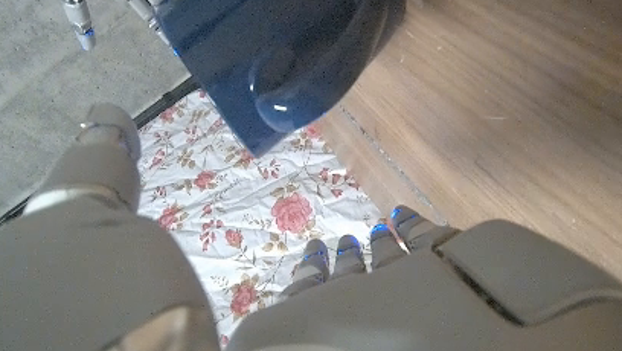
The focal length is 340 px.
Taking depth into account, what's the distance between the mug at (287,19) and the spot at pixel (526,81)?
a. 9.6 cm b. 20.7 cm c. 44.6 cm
a.
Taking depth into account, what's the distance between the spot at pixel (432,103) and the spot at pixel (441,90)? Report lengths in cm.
2.0 cm
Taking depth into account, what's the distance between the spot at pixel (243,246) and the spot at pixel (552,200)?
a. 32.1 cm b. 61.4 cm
b.
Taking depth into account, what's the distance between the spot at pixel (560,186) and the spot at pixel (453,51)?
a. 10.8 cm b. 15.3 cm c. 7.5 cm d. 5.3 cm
c.
